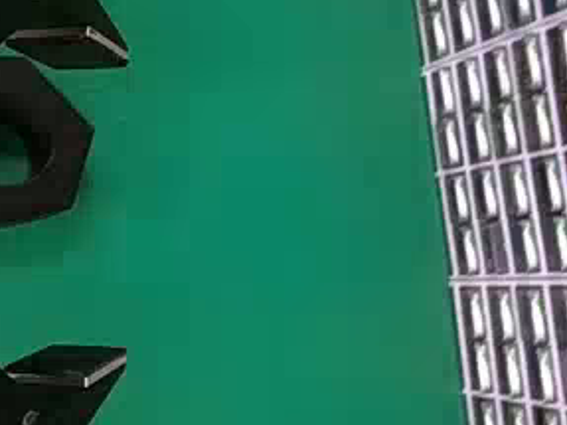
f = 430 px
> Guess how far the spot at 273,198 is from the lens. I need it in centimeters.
41.7 cm
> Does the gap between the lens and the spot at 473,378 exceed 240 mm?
Yes
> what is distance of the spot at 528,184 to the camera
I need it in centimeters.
53.9 cm
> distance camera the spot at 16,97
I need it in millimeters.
236 mm
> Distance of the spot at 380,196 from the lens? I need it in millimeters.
534 mm
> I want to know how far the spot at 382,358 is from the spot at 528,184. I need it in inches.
11.8 in
